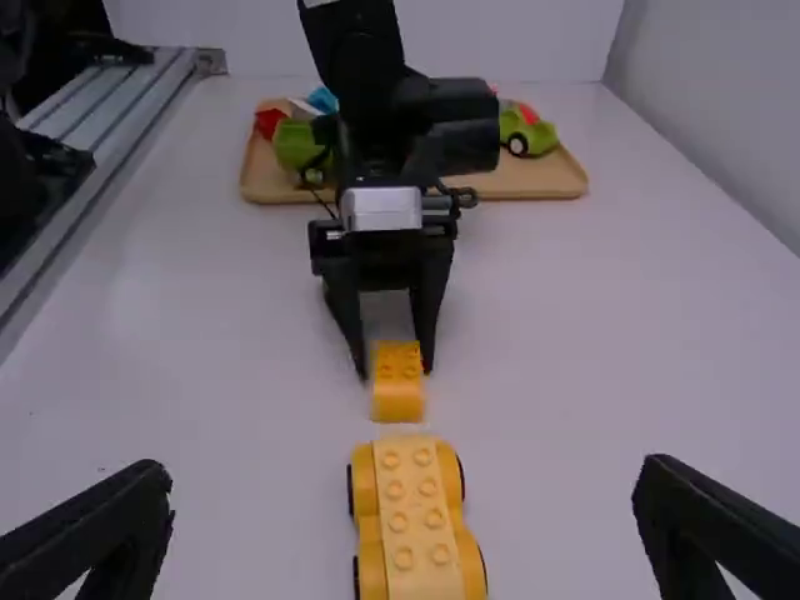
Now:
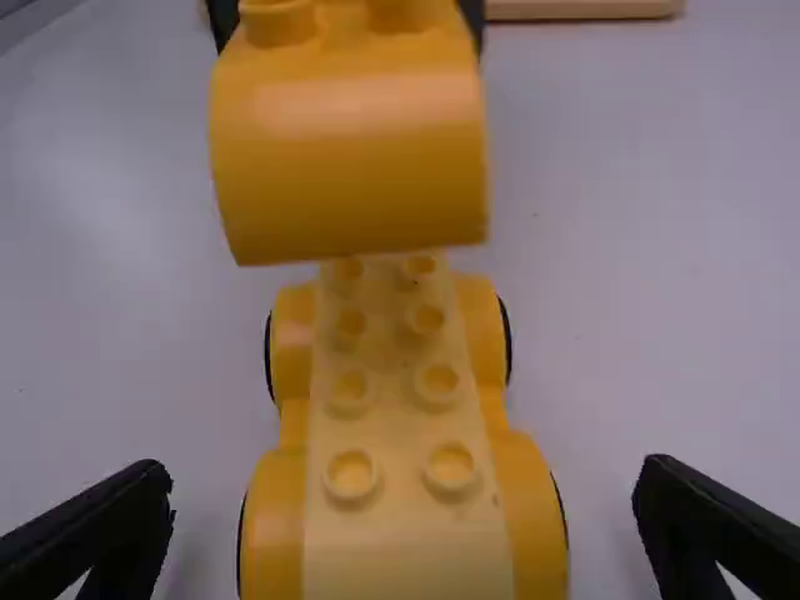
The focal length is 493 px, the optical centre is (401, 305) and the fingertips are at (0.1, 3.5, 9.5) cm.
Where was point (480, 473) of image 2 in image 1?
[452, 555]
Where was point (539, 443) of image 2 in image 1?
[476, 538]
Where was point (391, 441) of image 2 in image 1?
[418, 542]
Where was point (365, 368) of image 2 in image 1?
[404, 510]
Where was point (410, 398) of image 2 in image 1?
[423, 523]
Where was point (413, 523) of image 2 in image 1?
[428, 577]
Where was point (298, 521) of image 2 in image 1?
[384, 577]
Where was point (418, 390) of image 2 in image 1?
[426, 520]
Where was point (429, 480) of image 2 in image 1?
[433, 558]
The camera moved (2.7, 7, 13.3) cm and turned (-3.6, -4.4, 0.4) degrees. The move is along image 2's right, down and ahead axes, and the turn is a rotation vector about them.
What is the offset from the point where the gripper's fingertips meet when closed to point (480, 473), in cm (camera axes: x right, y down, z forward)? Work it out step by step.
In image 1: (452, 555)
Lens distortion: too large to triangulate
Depth by eye: about 8.2 cm
Right of the camera = (x - centre x) * depth / focal length = (480 - 401) * 8.2 / 493 = 1.3 cm
Down from the camera = (y - centre y) * depth / focal length = (473 - 305) * 8.2 / 493 = 2.8 cm
From the fingertips = (right, down, depth) - fingertips = (1.3, 2.8, 8.2) - (0.1, 3.5, 9.5) = (1.2, -0.7, -1.3) cm
If I closed now, would that point be between the fingertips? maybe
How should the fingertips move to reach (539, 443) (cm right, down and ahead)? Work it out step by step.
In image 1: (476, 538)
Lens distortion: small
Without the rotation = (476, 538) rotated by (3.6, 4.4, -0.4) degrees = (514, 504)
Parallax in y = 504 - 443 = 61 px
Pixels from centre = 504 - 305 = 199 px
Depth = (focal length * move down - pixels from centre * move ahead) / parallax = (493 * 7 - 199 * 13.3) / 61 = (3451 - 2646.7) / 61 = 804.3 / 61 = 13.2 cm
Right of the camera = (x - centre x) * depth / focal length = (539 - 401) * 13.2 / 493 = 3.7 cm
Down from the camera = (y - centre y) * depth / focal length = (443 - 305) * 13.2 / 493 = 3.7 cm
From the fingertips = (right, down, depth) - fingertips = (3.7, 3.7, 13.2) - (0.1, 3.5, 9.5) = (3.6, 0.2, 3.7) cm
If I closed now, would that point be between the fingertips? no
